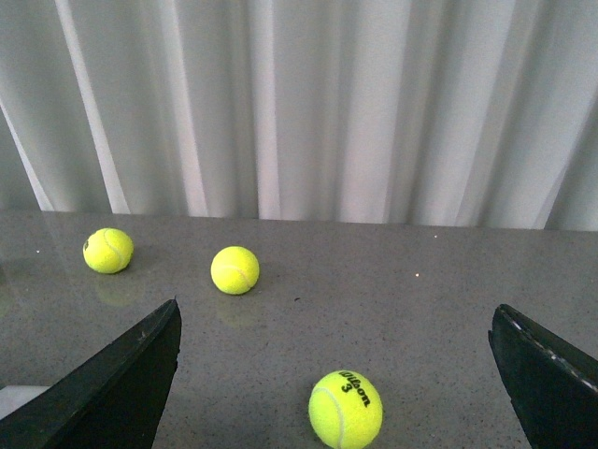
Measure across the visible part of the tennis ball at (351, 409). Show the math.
True span ≈ 6.6 cm
Opposite edges: (308, 409), (382, 409)
Span in the image = 382 − 308 = 74 px
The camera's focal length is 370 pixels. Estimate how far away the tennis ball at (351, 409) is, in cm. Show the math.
Depth = focal length × true span ÷ span in the image = 370 × 6.6 ÷ 74 = 33.0 cm
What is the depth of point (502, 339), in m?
0.094
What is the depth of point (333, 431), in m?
0.314
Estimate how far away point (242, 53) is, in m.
0.601
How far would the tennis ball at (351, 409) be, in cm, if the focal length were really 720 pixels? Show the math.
Depth = focal length × true span ÷ span in the image = 720 × 6.6 ÷ 74 = 64.2 cm
